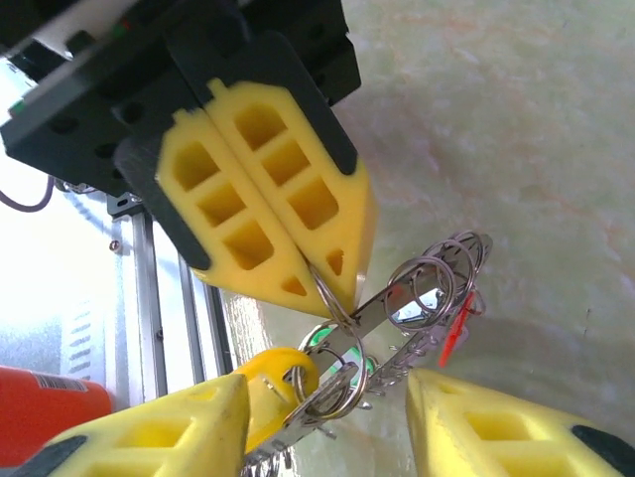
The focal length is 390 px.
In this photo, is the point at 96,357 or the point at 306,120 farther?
the point at 96,357

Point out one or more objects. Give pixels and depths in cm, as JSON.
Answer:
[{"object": "dangling keys", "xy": [387, 298], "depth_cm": 11.0}]

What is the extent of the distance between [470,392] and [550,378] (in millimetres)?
188

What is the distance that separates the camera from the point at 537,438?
6.2 cm

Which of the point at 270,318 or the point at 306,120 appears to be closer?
the point at 306,120

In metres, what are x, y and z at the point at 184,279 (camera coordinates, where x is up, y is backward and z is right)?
(-0.033, -0.315, -0.111)

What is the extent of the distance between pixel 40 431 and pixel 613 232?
1.230 feet

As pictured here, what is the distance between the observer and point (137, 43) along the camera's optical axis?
0.096m

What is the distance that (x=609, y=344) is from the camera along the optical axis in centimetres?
22.6

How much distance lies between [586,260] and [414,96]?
19.2 cm

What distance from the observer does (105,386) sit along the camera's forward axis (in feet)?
0.938

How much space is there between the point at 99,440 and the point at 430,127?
0.318m

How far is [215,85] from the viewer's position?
94 millimetres

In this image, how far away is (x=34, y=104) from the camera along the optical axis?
0.328 ft

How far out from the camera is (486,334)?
243 mm

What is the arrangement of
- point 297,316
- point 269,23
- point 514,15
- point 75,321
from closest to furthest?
point 269,23, point 297,316, point 75,321, point 514,15

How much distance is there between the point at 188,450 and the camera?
2.37 inches

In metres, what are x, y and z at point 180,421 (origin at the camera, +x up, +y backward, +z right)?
(-0.034, -0.071, -0.026)
